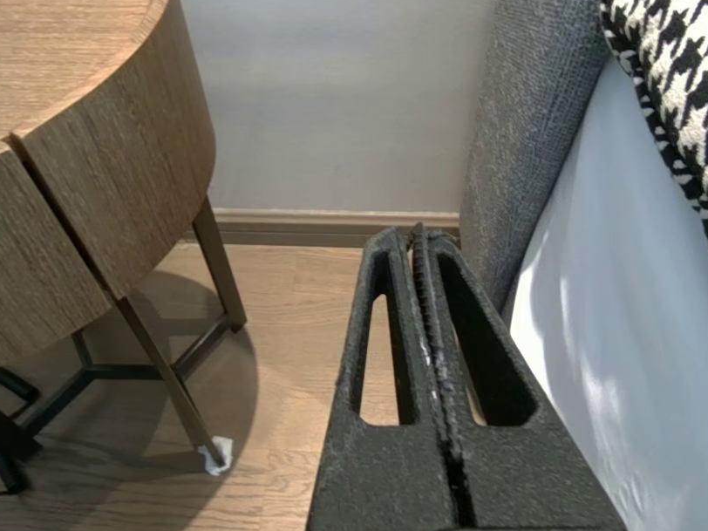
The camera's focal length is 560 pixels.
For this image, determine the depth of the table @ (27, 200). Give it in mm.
roughly 310 millimetres

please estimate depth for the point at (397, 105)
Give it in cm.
roughly 74.7 centimetres

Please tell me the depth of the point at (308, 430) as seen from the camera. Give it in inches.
roughly 33.2 inches

